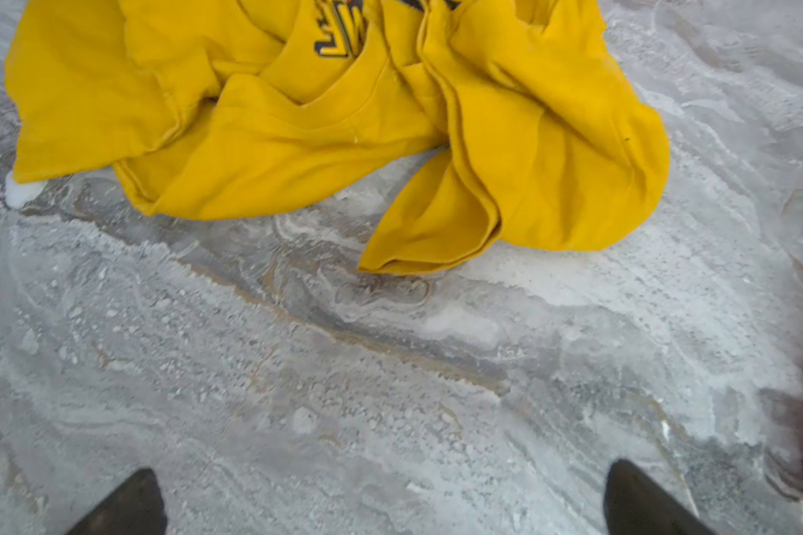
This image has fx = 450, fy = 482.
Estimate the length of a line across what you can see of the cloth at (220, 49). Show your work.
Real span ≈ 29.8 cm
Opposite edges: (9, 49), (606, 49)
Span in pixels = 606 − 9 = 597 px
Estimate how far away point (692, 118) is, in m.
0.262
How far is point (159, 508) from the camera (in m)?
0.092
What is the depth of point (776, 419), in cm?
20.0
